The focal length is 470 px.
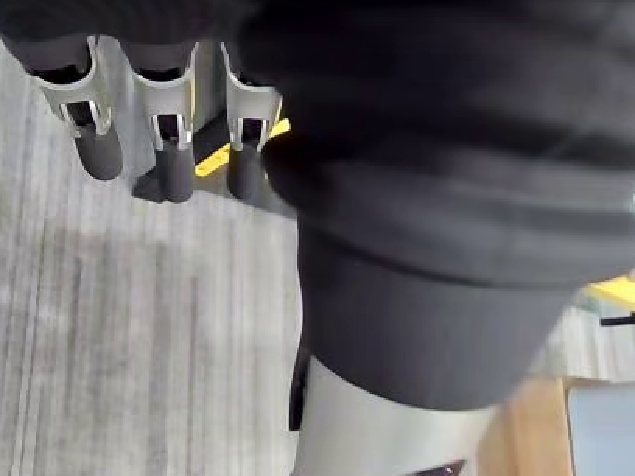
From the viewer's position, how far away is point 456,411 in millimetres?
73

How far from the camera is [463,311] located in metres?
0.064

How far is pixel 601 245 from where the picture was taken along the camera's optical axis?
5.9cm

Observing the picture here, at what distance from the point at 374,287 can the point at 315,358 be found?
22mm

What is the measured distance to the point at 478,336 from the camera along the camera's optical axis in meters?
0.066

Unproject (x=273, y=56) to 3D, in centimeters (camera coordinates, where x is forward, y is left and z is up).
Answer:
(5.6, 0.6, 2.1)

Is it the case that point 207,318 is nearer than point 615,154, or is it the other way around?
point 615,154

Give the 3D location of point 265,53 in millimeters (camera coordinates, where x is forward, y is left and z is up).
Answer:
(57, 7, 22)

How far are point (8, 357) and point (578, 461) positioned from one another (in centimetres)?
117.8

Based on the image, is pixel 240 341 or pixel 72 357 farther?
pixel 240 341

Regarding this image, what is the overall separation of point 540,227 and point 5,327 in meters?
0.614

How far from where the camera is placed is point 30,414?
51.2cm

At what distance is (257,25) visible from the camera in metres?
0.056

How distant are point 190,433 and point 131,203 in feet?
1.112

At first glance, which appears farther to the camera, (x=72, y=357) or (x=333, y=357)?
(x=72, y=357)

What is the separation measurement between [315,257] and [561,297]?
0.034 m

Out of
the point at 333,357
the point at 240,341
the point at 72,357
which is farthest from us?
the point at 240,341

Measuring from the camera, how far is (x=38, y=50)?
10.1 cm

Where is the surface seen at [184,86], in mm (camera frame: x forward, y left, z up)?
(147, 43, 48)

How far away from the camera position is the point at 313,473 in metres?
0.089

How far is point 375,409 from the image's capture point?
0.075m

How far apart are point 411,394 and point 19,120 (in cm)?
66.7

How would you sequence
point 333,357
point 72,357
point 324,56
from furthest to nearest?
point 72,357 > point 333,357 > point 324,56
